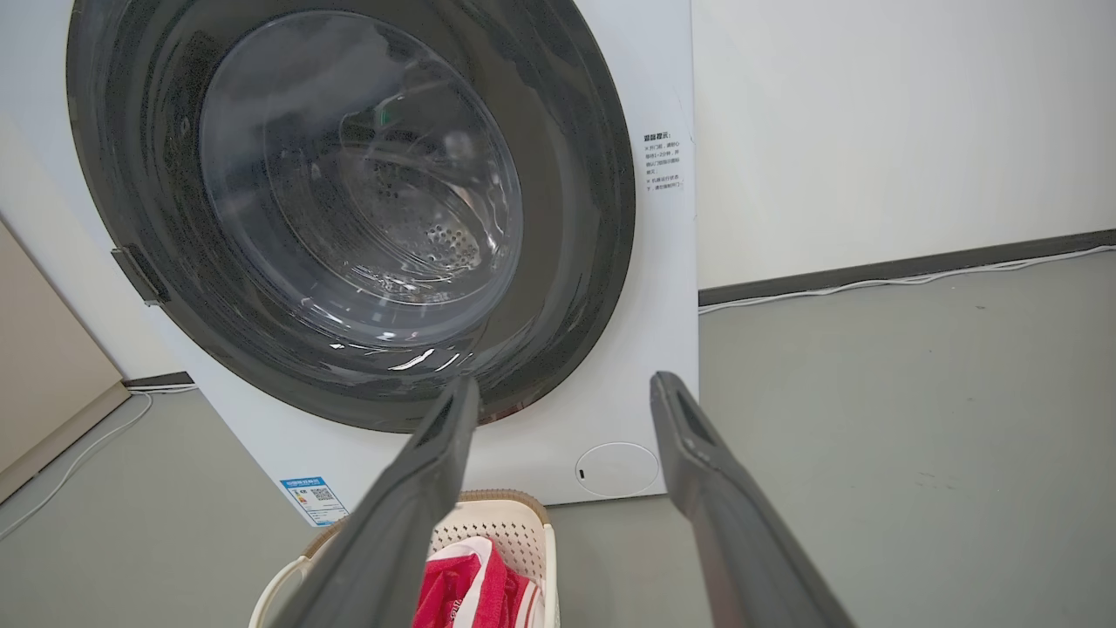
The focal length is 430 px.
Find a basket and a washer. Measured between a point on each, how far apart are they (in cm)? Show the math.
Basket: at (501, 515), depth ≈ 49.4 cm
Washer: at (377, 180), depth ≈ 43.1 cm
Difference across the image ≈ 38.7 cm
Depth difference = 49.4 - 43.1 = 6.3 cm
Distance = √(difference across the image² + depth difference²) = √(38.7² + 6.3²) = 39.2 cm
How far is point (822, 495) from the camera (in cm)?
58.2
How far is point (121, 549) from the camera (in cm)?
68.5
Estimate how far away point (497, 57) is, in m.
0.30
